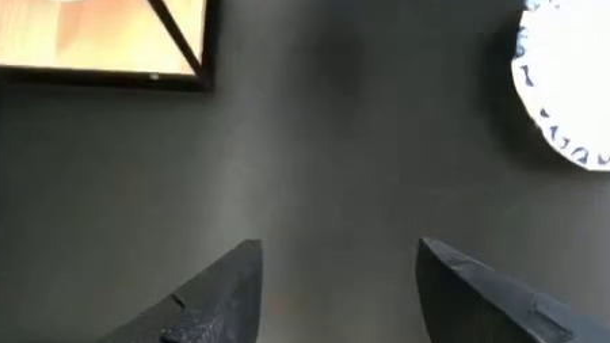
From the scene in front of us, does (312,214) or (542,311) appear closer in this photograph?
(542,311)

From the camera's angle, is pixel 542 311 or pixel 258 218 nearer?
pixel 542 311

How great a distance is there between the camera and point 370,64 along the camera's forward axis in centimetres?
39.7

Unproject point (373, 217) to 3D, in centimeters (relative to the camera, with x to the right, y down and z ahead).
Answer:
(5.8, 3.9, 37.6)

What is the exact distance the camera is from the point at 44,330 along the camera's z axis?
1.178 ft

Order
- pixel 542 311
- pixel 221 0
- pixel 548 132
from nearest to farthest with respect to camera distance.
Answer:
pixel 542 311 < pixel 548 132 < pixel 221 0

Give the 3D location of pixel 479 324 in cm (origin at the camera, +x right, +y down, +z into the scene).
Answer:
(3.1, 2.7, 7.8)

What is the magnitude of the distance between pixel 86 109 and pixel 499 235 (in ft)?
1.23

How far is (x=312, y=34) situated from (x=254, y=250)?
334 mm

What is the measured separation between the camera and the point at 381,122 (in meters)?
0.39

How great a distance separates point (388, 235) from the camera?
374 millimetres

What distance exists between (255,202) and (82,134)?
0.532 ft

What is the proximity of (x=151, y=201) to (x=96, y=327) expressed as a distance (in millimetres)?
113

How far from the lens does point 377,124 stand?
388 millimetres

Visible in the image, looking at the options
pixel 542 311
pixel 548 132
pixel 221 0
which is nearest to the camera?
pixel 542 311

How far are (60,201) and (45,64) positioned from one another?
4.45 inches

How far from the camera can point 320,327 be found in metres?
0.36

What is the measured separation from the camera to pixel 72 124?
1.266ft

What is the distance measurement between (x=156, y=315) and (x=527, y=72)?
360 mm

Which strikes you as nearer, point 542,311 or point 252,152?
point 542,311

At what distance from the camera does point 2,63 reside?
34.4 centimetres

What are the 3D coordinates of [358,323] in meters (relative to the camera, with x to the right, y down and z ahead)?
(0.045, 0.126, 0.363)

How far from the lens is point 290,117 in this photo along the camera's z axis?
0.39 m
